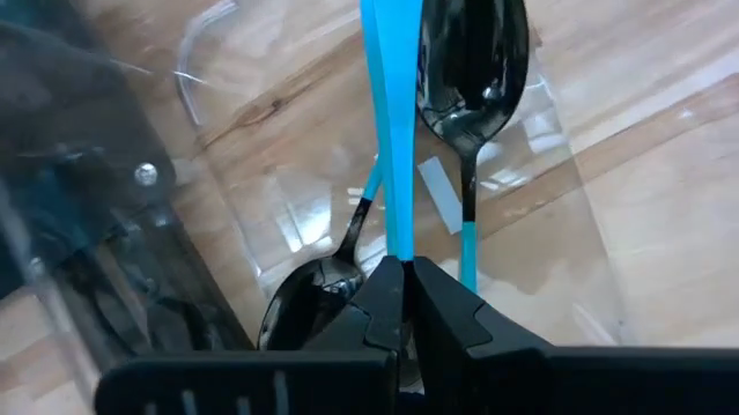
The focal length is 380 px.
Report the depth value at pixel (234,119). Answer in inches. A rough figure will do. -> 7 inches.
Can you tell how far pixel (604,124) is from the camera, in inches? A rough figure will do. -> Somewhere near 6 inches.
How far away from the viewer does pixel (688,287) sit, in inches? A rough figure will do. -> Around 6 inches.
What's the camera's distance to pixel (487,34), in inches? A rough figure will do. -> Looks like 5 inches.
I'm checking: pixel (261,160) further than 10 inches from the camera? Yes or no? -> no
Which sits further from the lens, pixel (197,215) or pixel (643,81)? -> Pixel (197,215) is more distant.
